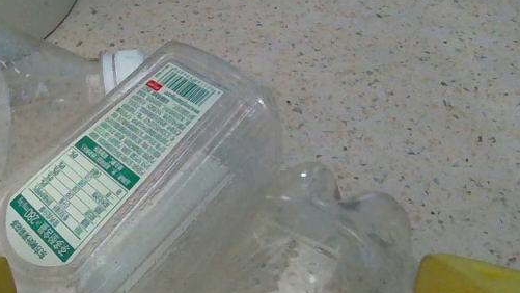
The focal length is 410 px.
Query: Which side of the green-labelled bottle seen at (174,205) are the jaws on in the picture, left or right?
Result: right
Query: Is a 1.9 in forward movement of the gripper going to overshoot the green-labelled bottle seen at (174,205) with the fingertips? (yes/no)
Result: yes
